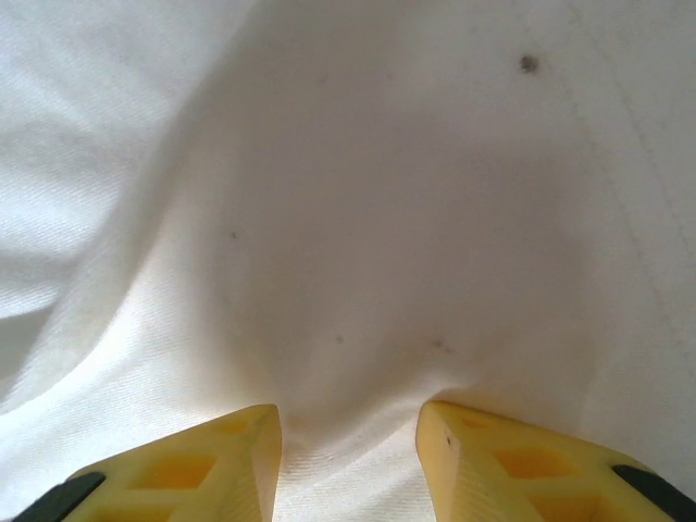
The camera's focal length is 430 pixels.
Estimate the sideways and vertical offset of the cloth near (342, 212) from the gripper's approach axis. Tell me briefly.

Move the gripper 0.3 centimeters left and 4.6 centimeters up.

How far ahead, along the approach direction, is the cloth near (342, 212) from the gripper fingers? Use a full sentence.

Ignoring sideways offset, the cloth near (342, 212) is ahead of the fingertips along the gripper's axis by 0.7 centimeters.

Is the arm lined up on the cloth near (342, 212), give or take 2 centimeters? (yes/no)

No.

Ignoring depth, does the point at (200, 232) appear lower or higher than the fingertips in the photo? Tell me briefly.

In the photo, the point at (200, 232) appears higher than the fingertips.

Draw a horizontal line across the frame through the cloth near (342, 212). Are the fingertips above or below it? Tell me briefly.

In the frame, the fingertips are below the cloth near (342, 212).

